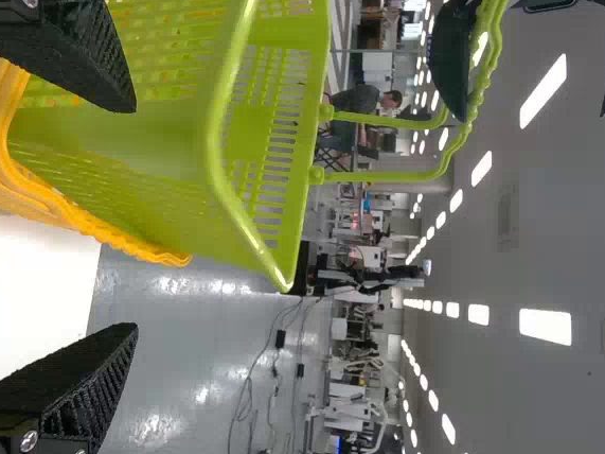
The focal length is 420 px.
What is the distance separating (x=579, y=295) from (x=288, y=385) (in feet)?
11.589

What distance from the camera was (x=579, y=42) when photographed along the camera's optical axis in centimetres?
366.0

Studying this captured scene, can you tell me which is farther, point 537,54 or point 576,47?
point 537,54

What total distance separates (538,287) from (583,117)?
1.718 meters

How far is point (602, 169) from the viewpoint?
3179 millimetres

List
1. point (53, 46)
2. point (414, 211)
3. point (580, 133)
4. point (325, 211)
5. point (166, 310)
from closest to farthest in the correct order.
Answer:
point (53, 46)
point (166, 310)
point (580, 133)
point (325, 211)
point (414, 211)

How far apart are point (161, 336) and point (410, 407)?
7.620 metres

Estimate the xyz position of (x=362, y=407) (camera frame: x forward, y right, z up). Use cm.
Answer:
(699.3, 100.3, -300.9)

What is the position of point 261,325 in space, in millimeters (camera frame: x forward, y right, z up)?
(4016, -394, -936)

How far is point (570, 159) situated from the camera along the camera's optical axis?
3.704m

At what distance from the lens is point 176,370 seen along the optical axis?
2382mm

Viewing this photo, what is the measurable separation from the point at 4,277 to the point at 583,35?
14.875 ft

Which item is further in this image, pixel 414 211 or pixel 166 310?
pixel 414 211

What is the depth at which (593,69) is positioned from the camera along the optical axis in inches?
133.12

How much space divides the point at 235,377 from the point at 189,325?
1.112 m

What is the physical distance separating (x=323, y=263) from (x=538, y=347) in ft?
8.602

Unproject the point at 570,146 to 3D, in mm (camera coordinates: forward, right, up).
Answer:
(3716, 2421, 726)

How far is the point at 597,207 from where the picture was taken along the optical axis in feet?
10.564

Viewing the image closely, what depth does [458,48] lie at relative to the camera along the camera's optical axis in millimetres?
302

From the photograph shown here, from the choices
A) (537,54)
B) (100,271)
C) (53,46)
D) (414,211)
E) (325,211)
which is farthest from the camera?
(414,211)

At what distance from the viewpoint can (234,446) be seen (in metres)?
3.498

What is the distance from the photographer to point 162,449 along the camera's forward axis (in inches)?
90.43

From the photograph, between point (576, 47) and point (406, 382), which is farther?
point (406, 382)
